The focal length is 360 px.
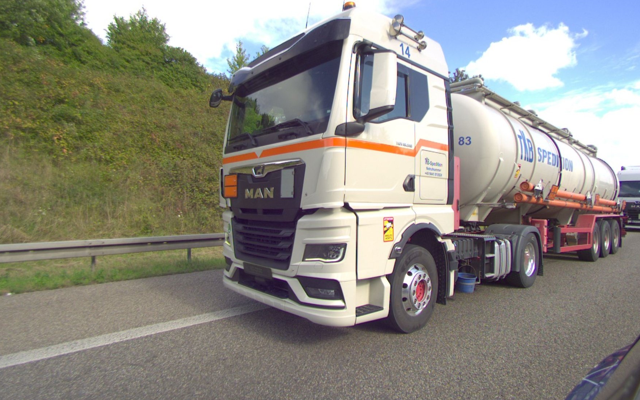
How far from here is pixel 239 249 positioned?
466 cm

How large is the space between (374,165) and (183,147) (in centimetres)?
1278

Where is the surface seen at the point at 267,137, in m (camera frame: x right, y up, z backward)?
(-0.62, 0.71, -4.26)

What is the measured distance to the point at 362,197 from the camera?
362 cm

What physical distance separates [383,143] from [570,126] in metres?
8.87

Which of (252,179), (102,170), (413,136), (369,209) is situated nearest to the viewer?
(369,209)

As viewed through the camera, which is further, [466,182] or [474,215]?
[474,215]

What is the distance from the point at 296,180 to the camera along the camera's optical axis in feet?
12.5

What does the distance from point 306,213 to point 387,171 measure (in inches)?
37.2

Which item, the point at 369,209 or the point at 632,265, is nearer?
the point at 369,209

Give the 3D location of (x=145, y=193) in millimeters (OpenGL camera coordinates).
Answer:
(-6215, 241, -12573)

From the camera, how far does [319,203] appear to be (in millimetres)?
3534

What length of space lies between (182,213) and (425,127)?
29.7ft

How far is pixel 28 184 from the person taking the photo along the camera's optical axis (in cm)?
1053

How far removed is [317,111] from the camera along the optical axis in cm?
350

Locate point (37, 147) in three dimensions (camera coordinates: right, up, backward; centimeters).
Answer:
(-993, 178, -1227)

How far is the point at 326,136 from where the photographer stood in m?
3.53

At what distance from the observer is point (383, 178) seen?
3.79 m

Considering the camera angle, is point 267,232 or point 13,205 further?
point 13,205

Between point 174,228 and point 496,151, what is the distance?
9.67 m

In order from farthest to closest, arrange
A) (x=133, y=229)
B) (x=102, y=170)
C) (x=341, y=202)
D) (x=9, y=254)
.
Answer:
(x=102, y=170) > (x=133, y=229) > (x=9, y=254) > (x=341, y=202)

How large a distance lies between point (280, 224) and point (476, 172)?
3.76 m

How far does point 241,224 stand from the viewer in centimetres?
467
